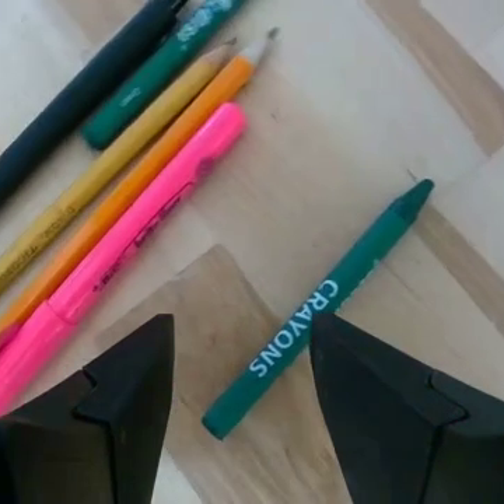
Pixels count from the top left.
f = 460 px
Query: Moving a pointer rightward across the image, is the orange pencil at (158, 154) reached after the green crayon at (296, 326)?
(A) yes (B) no
Result: B
Query: If I drag the black pen at (10, 171) straight toward the pink highlighter at (130, 240), which way does it move in the image, right or left?
(A) right (B) left
Result: A
Query: If the next step is grabbing the black pen at (10, 171), which way, right or left in the camera image, should the gripper head?
(A) right (B) left
Result: B
Query: Is it wrong to say the orange pencil at (158, 154) isn't to the right of the green crayon at (296, 326)?
(A) yes (B) no
Result: B
Query: Which side of the frame should the arm head for if it wants to touch the pink highlighter at (130, 240): left or right?
(A) left (B) right
Result: A
